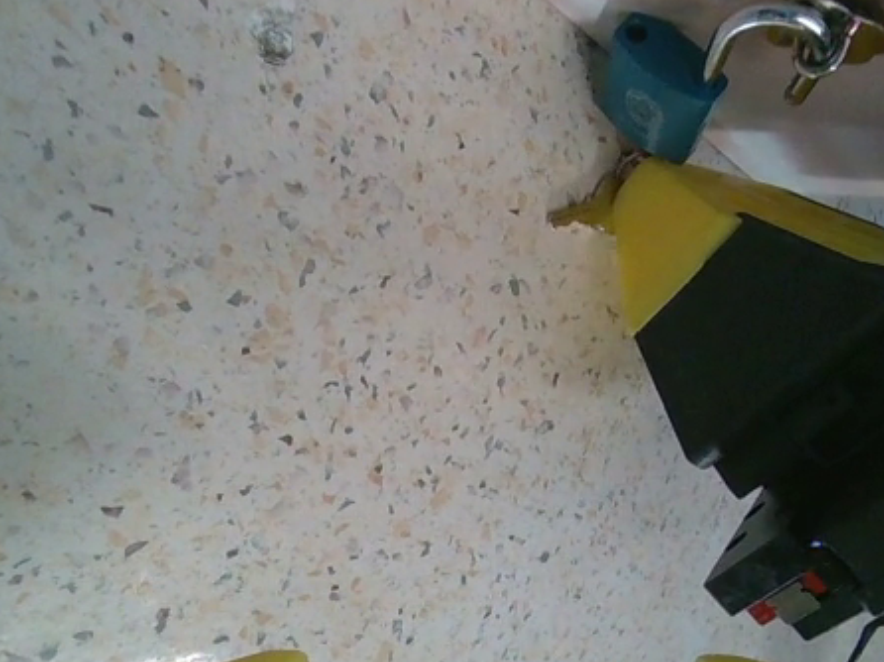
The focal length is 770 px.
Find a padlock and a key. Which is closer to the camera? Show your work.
Padlock: pixel (659, 98), depth ≈ 15.7 cm
Key: pixel (587, 209), depth ≈ 18.3 cm
Comparison: 15.7 < 18.3
Answer: padlock
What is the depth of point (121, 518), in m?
0.117
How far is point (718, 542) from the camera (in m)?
0.288
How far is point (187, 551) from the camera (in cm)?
12.6
